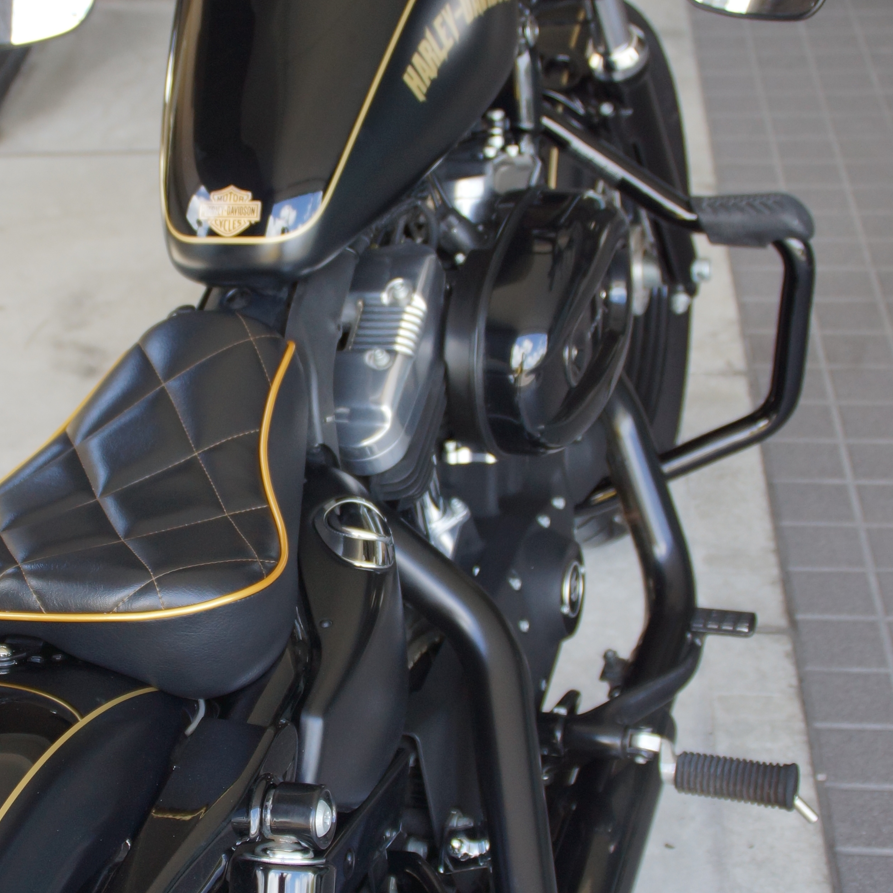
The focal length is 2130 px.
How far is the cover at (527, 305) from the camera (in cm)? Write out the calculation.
Opposite edges: (537, 189), (537, 454)
True size ~ 20.8 cm
Apparent size = 454 - 189 = 265 px
Distance from the camera = focal length * true size / apparent size = 2130 * 20.8 / 265 = 167.2 cm
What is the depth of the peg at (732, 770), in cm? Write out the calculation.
Opposite edges: (626, 751), (800, 792)
True size ~ 14.2 cm
Apparent size = sqrt((800 - 626)**2 + (792 - 751)**2) = 179 px
Distance from the camera = focal length * true size / apparent size = 2130 * 14.2 / 179 = 169.0 cm
